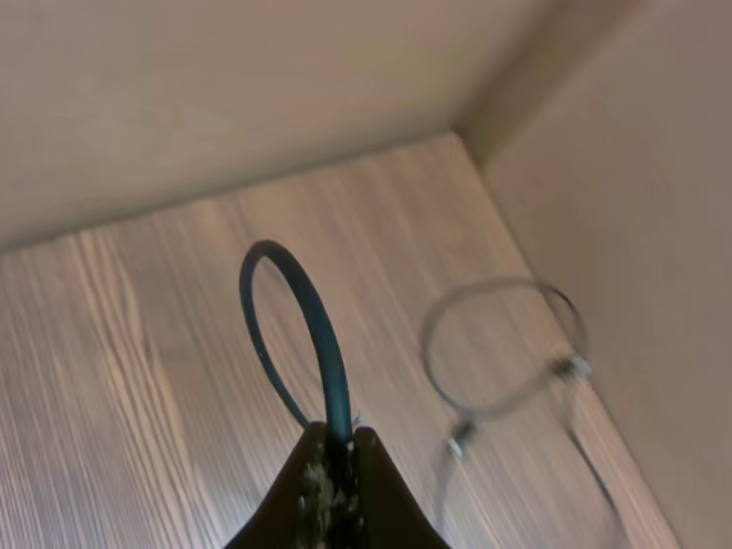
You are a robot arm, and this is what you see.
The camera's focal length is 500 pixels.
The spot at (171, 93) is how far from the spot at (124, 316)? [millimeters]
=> Roughly 189 millimeters in a straight line.
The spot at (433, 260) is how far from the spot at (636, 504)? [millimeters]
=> Roughly 305 millimeters in a straight line.
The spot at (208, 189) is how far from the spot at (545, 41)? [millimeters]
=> Roughly 337 millimeters in a straight line.
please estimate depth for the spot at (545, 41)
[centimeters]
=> Estimated at 44.8 centimeters.
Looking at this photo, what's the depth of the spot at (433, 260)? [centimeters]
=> It's about 51.1 centimeters away.
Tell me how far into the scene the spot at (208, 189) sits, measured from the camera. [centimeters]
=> I'd estimate 46.9 centimeters.
